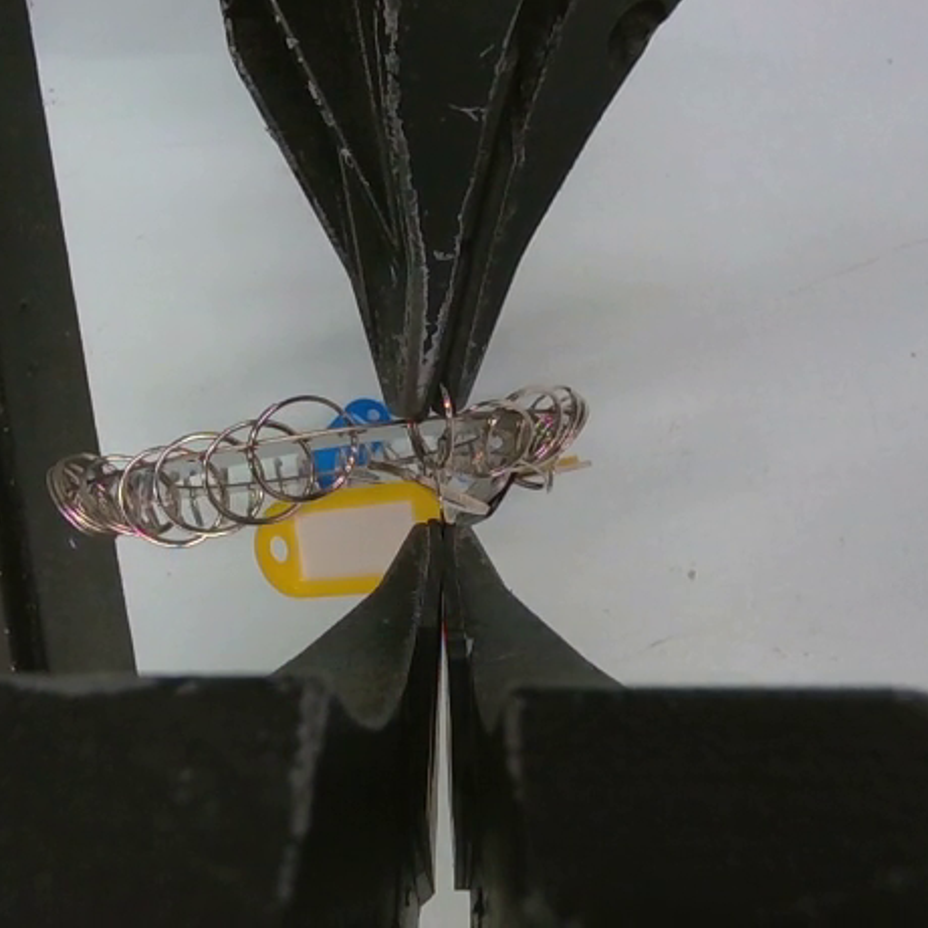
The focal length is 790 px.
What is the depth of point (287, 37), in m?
0.119
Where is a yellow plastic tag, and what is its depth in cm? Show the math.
Location: (333, 549)
Endpoints: (267, 579), (439, 504)
Size in the image = sqrt((439 - 267)^2 + (579 - 504)^2) = 188 px
Physical size ≈ 4.1 cm
Distance = focal length * physical size / size in the image = 790 * 4.1 / 188 = 17.2 cm
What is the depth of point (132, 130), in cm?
34.0
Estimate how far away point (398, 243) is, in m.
0.128
